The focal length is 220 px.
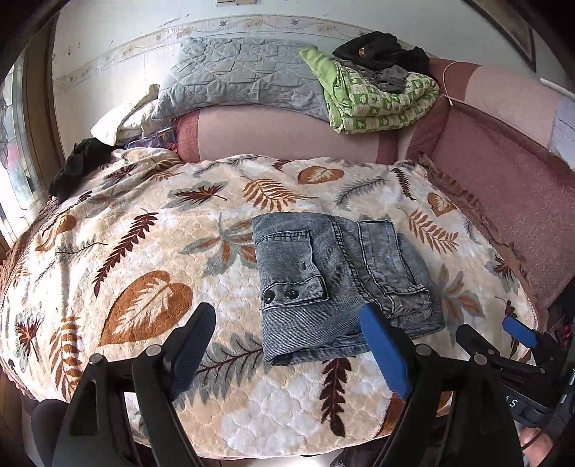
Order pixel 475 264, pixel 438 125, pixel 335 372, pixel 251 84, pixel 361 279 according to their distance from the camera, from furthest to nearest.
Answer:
pixel 438 125 > pixel 251 84 > pixel 475 264 > pixel 361 279 > pixel 335 372

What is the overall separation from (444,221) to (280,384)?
0.526m

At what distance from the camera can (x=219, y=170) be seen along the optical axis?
56.4cm

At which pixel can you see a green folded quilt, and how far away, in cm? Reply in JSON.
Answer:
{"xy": [380, 101], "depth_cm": 50.7}

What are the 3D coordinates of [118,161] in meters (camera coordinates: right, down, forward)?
(-0.614, -0.314, 0.587)

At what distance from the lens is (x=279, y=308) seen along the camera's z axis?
0.691 ft

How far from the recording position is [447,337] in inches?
9.14

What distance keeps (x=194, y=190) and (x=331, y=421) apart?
0.519m

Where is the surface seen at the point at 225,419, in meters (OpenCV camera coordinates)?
(-0.062, 0.175, 0.167)

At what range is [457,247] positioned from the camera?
385mm

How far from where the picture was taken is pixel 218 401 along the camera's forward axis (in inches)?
7.05

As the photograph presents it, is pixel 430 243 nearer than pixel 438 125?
Yes

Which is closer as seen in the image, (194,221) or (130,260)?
(130,260)

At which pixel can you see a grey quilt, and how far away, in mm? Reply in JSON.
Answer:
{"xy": [237, 79], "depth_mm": 518}

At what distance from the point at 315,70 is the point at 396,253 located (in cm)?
62.5

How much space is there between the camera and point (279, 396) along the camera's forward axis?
18.9 centimetres

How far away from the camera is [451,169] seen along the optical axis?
60.5 centimetres

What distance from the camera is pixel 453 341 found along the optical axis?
0.744ft

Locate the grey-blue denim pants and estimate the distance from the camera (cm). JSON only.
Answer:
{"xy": [341, 280], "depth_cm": 23.5}

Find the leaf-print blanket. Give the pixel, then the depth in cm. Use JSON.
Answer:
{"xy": [144, 252], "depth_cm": 32.6}

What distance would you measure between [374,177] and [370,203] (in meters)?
0.169

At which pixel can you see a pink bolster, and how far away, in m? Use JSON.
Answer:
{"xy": [280, 140], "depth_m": 0.652}
